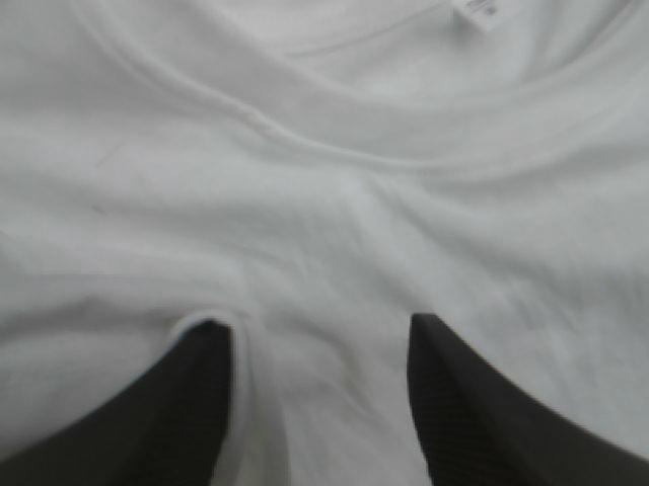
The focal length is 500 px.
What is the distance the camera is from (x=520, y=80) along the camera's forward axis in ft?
0.51

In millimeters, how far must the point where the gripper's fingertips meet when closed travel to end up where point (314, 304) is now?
36

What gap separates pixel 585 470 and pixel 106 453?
5.9 centimetres

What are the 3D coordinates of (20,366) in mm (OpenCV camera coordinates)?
(-85, 42, 144)

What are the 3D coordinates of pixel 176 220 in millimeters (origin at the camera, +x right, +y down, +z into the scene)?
(-41, 1, 143)

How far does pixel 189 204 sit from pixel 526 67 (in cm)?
11.0

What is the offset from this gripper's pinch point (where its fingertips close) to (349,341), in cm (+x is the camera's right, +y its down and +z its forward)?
(0.8, 0.8, 4.0)

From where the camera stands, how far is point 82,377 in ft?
0.48

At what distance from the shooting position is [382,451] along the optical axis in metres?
0.17

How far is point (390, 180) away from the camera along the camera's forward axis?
0.504 feet

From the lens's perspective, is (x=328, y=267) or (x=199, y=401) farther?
(x=328, y=267)

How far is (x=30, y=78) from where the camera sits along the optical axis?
131 millimetres

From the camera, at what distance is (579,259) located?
167mm

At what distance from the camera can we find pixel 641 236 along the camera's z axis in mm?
169

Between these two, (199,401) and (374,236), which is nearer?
(199,401)

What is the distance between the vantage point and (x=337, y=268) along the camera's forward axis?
0.15 meters

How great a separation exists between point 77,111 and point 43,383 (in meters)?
0.08

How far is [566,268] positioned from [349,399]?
0.08 meters

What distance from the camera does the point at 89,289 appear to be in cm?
14.2

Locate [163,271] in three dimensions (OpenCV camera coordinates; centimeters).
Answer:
(-4.6, 1.6, 14.8)

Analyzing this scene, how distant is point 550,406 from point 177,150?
0.490ft

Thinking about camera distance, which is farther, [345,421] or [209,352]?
[345,421]

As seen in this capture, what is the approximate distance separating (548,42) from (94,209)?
5.62 inches

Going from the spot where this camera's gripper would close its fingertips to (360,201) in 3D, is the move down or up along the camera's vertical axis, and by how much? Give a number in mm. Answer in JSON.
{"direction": "up", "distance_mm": 36}

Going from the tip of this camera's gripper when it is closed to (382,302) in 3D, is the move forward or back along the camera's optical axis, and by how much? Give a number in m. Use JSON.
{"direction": "forward", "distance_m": 0.039}
